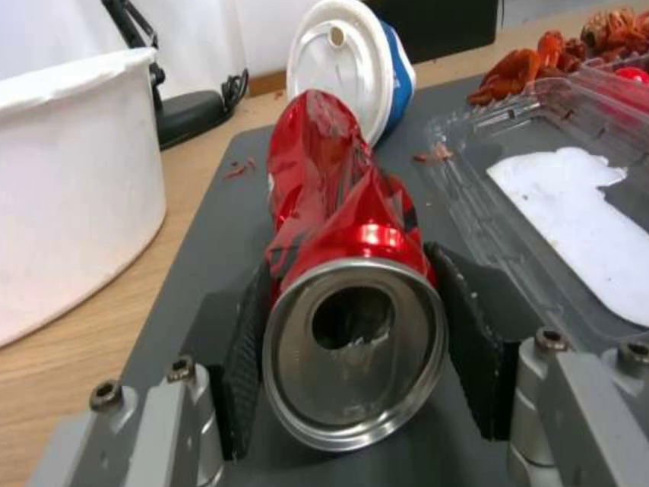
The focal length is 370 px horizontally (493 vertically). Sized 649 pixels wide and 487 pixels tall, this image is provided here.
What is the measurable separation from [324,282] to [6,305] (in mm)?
199

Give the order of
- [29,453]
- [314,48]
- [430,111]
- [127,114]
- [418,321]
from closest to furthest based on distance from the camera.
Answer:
[418,321] < [29,453] < [127,114] < [314,48] < [430,111]

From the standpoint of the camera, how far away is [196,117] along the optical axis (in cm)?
47.6

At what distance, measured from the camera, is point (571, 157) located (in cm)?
21.5

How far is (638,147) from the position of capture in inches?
7.72

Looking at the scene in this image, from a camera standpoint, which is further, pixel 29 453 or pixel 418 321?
pixel 29 453

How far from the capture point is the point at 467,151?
0.254 metres

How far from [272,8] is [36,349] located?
501 millimetres

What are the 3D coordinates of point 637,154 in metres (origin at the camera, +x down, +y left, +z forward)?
(-0.035, -0.162, 0.194)

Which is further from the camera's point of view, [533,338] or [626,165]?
[626,165]

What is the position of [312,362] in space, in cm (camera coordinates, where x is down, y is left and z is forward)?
(2.6, 0.3, 10.6)

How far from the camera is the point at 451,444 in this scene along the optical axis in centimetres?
11.6

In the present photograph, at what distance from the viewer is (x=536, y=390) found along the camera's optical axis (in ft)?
0.242

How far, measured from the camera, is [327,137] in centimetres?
15.6

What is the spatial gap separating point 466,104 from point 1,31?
0.712 meters

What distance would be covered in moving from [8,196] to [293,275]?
16.8 centimetres

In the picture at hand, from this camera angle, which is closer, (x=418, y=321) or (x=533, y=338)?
(x=533, y=338)

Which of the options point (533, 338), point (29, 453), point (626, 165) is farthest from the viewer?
point (626, 165)

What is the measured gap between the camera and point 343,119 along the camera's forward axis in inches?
6.56

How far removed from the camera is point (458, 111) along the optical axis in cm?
34.1

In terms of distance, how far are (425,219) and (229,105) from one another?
39.6 centimetres

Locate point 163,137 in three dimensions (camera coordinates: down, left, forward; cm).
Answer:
(-9.9, 20.2, 45.6)

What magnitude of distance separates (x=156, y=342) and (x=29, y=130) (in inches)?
3.82
